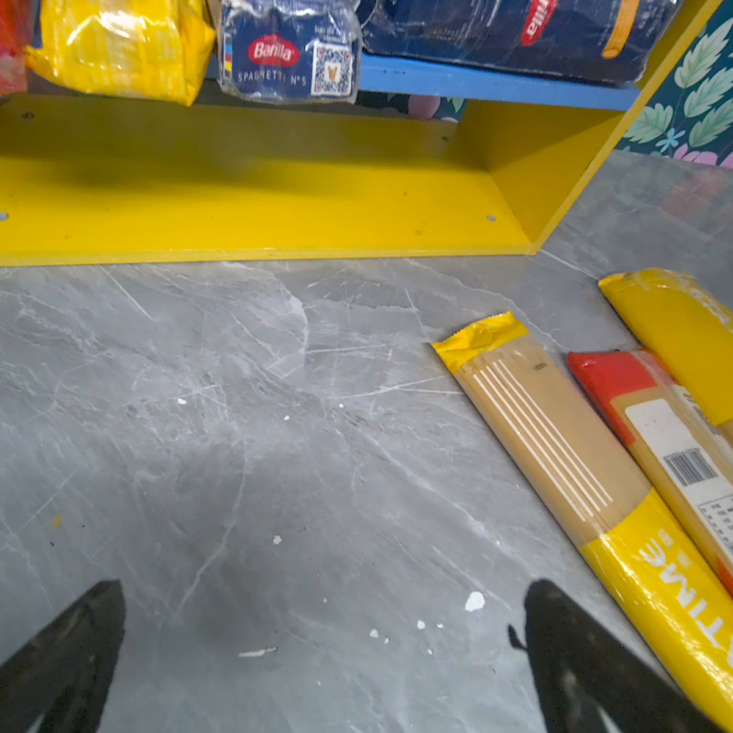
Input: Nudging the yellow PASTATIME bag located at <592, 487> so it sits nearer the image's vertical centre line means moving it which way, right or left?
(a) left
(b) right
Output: (a) left
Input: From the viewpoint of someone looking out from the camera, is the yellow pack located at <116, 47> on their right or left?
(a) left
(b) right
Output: (a) left
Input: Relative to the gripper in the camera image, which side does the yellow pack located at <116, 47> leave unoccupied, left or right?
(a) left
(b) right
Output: (b) right
